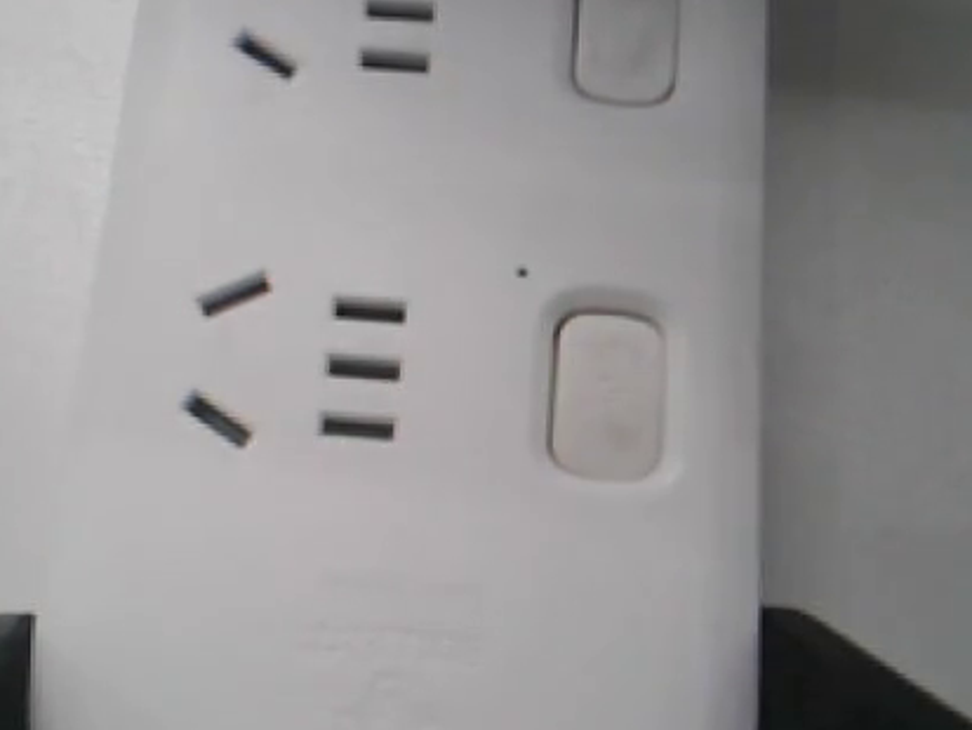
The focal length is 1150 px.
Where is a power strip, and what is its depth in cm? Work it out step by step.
Location: (401, 613)
Opposite edges: (77, 409), (757, 418)
Span in the image = √((757 − 77)² + (418 − 409)²) = 680 px
True span ≈ 6.9 cm
Distance = focal length × true span / span in the image = 1150 × 6.9 / 680 = 11.7 cm
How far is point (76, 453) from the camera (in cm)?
11.7
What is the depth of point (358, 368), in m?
0.12
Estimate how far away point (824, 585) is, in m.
0.14
